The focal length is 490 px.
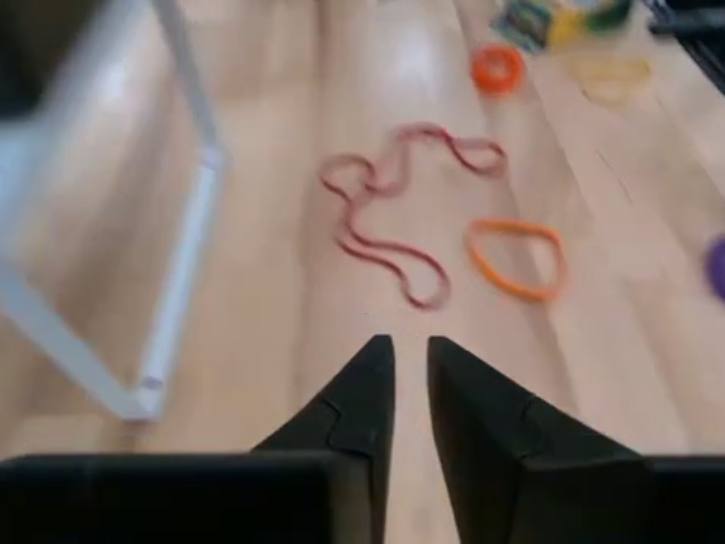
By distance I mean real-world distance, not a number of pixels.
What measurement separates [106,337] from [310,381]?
0.385 ft

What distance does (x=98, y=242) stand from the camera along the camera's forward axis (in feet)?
1.026

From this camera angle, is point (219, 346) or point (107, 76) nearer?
point (219, 346)

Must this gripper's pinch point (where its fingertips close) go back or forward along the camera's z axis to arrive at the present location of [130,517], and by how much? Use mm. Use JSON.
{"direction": "back", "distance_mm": 73}

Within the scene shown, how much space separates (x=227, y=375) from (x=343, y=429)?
0.199 meters

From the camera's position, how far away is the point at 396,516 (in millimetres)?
205

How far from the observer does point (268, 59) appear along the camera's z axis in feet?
1.473

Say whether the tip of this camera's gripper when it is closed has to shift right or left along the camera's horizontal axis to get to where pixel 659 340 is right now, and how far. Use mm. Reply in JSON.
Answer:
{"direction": "right", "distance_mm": 144}

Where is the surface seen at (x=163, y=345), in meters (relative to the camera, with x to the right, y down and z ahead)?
(-0.106, 0.039, 0.261)

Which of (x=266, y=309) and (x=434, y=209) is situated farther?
(x=434, y=209)

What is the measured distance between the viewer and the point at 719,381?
0.236 meters

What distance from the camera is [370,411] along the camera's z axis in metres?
0.070

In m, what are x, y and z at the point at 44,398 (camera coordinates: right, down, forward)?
(-0.160, 0.064, 0.246)

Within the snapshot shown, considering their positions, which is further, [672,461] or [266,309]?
[266,309]

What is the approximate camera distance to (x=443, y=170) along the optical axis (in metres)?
0.344

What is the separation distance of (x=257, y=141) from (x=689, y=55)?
38.9cm

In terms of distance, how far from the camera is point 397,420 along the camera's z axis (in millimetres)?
231

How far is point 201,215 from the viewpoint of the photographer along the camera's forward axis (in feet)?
1.064

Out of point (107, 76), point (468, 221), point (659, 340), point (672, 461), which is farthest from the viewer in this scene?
point (107, 76)

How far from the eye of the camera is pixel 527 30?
0.455 metres

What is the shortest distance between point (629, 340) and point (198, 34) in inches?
18.42

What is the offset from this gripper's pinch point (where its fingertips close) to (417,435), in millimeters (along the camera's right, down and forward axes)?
(14, 56, 117)

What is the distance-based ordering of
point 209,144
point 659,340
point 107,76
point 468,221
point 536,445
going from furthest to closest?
point 107,76 > point 209,144 > point 468,221 > point 659,340 > point 536,445

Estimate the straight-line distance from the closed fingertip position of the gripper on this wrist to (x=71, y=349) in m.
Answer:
0.136

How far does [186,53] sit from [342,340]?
0.675 ft

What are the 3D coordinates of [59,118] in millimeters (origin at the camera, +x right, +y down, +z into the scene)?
(-102, -52, 165)

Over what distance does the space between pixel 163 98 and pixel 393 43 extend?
213 millimetres
